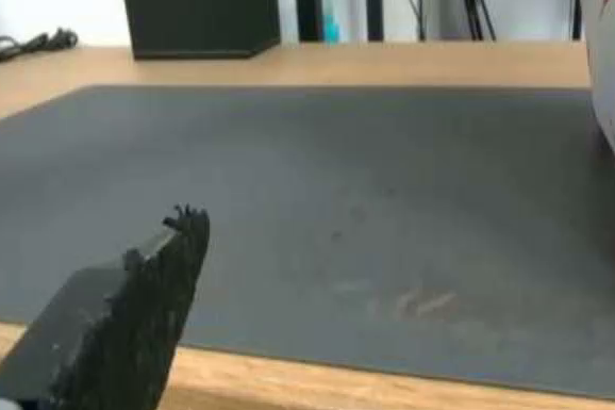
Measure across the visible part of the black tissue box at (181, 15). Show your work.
Real size: about 22.7 cm
Endpoints: (128, 19), (278, 9)
Size in pixels = sqrt((278 - 128)^2 + (19 - 9)^2) = 150 px
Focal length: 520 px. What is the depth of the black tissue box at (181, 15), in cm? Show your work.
Distance = focal length * real size / size in pixels = 520 * 22.7 / 150 = 78.7 cm
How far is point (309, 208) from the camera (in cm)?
35.4
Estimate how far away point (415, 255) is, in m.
0.300
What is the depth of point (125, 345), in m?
0.088
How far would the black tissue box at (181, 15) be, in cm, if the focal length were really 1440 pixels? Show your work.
Distance = focal length * real size / size in pixels = 1440 * 22.7 / 150 = 217.9 cm
